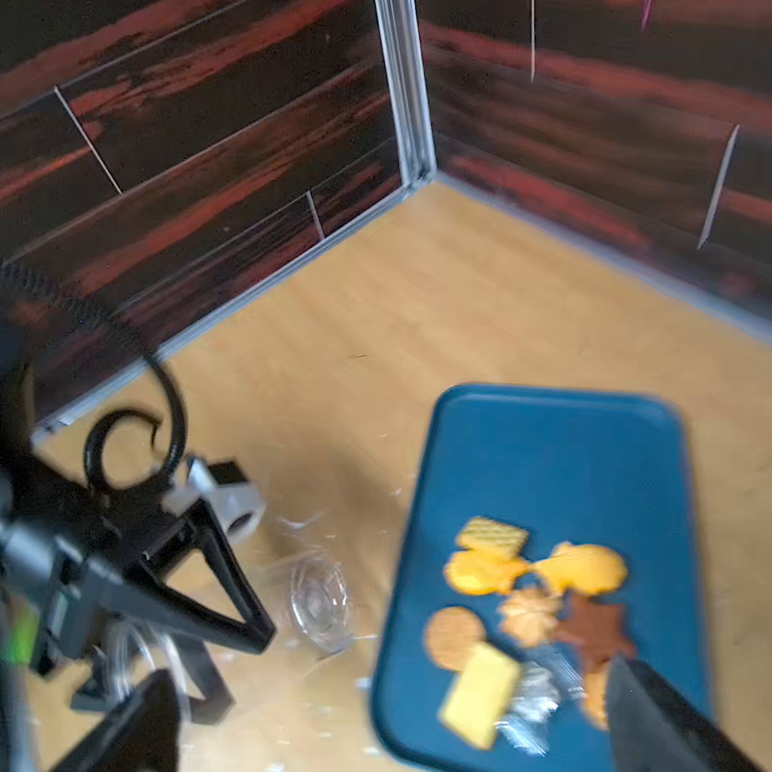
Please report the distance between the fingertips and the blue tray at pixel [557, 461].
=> The straight-line distance between the gripper tips and the blue tray at pixel [557, 461] is 37.8 centimetres.
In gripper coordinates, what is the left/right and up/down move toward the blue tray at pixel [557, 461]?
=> To line the gripper up with the blue tray at pixel [557, 461] in its own frame, it should move 14.9 centimetres to the right and 14.7 centimetres down.
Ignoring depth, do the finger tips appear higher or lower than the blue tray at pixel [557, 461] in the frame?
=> The finger tips are lower in the frame.
